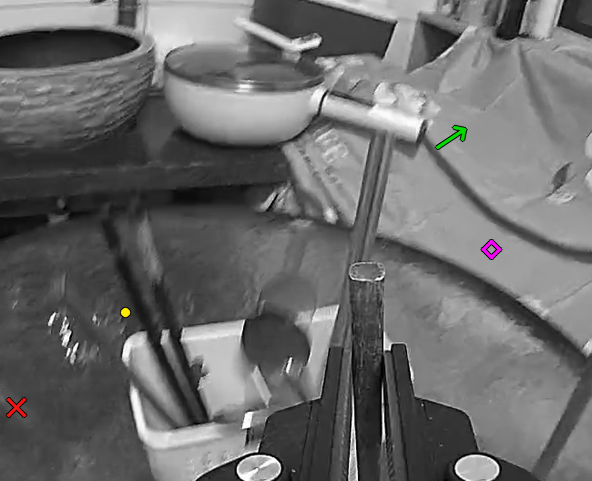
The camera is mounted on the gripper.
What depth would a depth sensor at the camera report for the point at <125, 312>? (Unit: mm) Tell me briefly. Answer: I'd estimate 546 mm.
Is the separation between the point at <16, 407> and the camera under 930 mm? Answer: yes
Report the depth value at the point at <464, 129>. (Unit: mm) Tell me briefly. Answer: It's about 979 mm away.
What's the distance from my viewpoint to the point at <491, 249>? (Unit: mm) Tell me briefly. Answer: That's 854 mm.
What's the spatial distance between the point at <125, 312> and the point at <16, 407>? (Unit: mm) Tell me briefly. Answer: approx 160 mm
